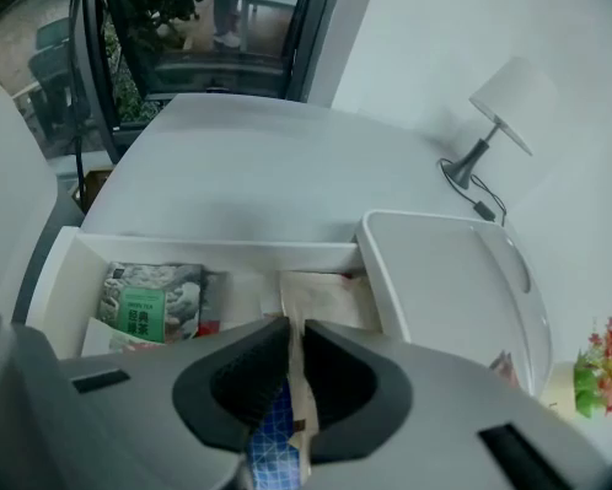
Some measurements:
Input: distance camera point (129, 194)
Round it. Tell me briefly.
Output: Looks like 6 inches.
Input: distance camera point (350, 272)
Round it. Tell me briefly.
Output: Looks like 6 inches.
Input: distance camera point (326, 65)
Round it. Tell me briefly.
Output: Looks like 18 inches.
Input: distance camera point (180, 141)
Round it. Tell me briefly.
Output: Looks like 9 inches.
